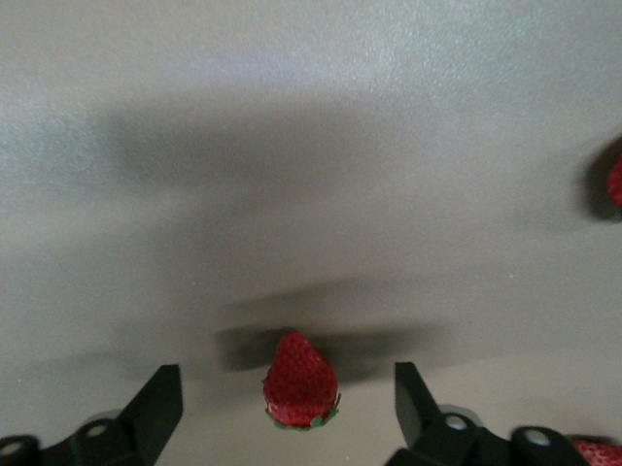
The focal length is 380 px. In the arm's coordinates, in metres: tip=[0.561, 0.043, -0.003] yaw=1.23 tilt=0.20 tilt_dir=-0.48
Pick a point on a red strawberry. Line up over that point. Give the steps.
Red strawberry: at (301, 382)
Going straight down, the gripper lands at: (288, 371)
Offset right in the picture: about 0.006 m
Offset up in the picture: about 0.005 m (as if seen from straight overhead; perspective puts the point's pixel below the landing spot)
Picture right, in the arm's axes = (cos(yaw), sin(yaw)) = (cos(1.23), sin(1.23)) = (0.334, 0.942)
Picture up, in the arm's axes = (-sin(yaw), cos(yaw)) = (-0.942, 0.334)
Move = offset right * picture right + offset up * picture up = 0.006 * (0.334, 0.942) + 0.005 * (-0.942, 0.334) = (-0.003, 0.007) m
Target = tip + move = (0.561, 0.043) + (-0.003, 0.007) = (0.558, 0.050) m
Distance to move = sqrt((-0.003)^2 + 0.007^2) = 0.008 m
Lined up to begin with (within 0.02 m)? 0.008 < 0.02, so yes
